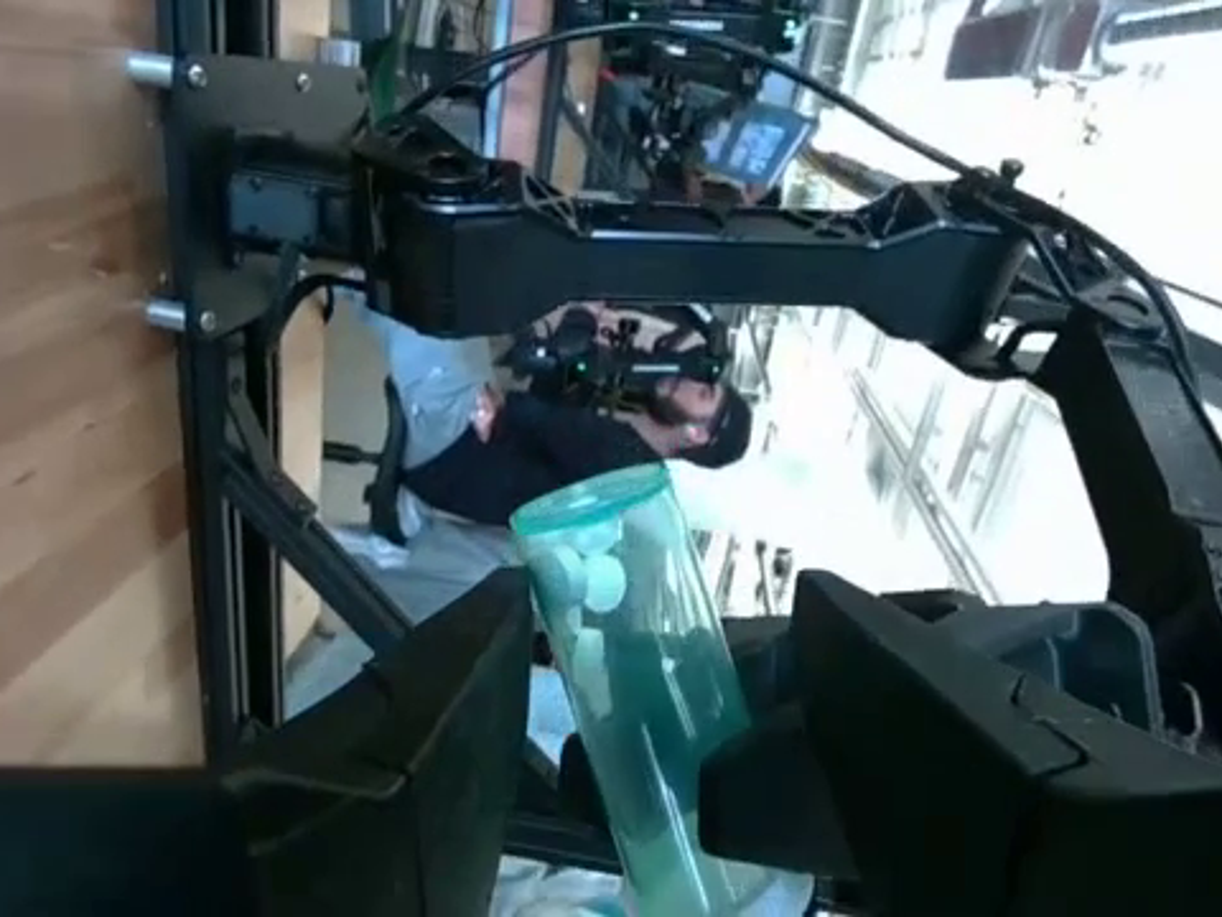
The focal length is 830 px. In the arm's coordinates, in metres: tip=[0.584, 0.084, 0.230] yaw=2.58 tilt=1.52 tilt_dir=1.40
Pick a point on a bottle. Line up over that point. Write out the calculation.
Bottle: at (607, 548)
Going straight down, the gripper lands at: (645, 604)
Error right in the picture: about 0.007 m (measured parallel to the ground, though from here the point appears left of the landing spot)
Error up in the picture: about 0.000 m
Picture right, in the arm's axes = (cos(yaw), sin(yaw)) = (cos(2.58), sin(2.58)) = (-0.846, 0.533)
Picture up, in the arm's axes = (-sin(yaw), cos(yaw)) = (-0.533, -0.846)
Move = error right * picture right + error up * picture up = 0.007 * (-0.846, 0.533) + 0.000 * (-0.533, -0.846) = (-0.006, 0.004) m
New position = tip + move = (0.584, 0.084) + (-0.006, 0.004) = (0.578, 0.088) m
Distance to move = sqrt((-0.006)^2 + 0.004^2) = 0.007 m
Lined up already (within 0.02 m)? 0.007 < 0.02, so yes
